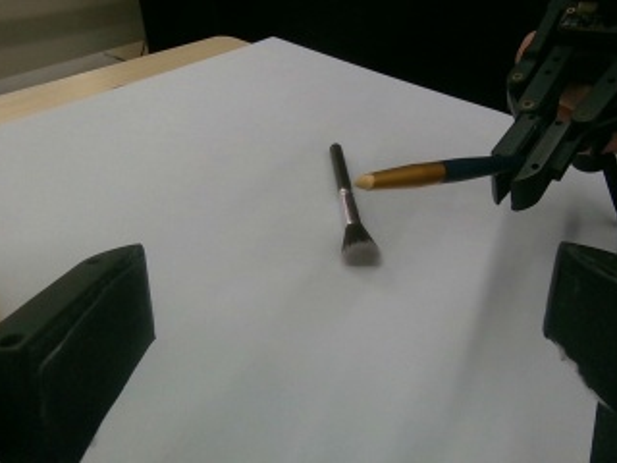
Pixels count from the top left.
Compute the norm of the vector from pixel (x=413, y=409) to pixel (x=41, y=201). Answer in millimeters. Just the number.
284
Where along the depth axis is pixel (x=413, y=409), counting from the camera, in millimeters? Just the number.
213
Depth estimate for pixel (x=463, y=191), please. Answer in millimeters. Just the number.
371
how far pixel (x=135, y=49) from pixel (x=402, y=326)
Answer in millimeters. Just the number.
1968
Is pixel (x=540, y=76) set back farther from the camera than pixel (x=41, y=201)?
no
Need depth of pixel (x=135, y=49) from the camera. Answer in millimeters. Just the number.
1825
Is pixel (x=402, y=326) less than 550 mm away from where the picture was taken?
yes
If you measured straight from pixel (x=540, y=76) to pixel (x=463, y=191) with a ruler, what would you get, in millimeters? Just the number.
166
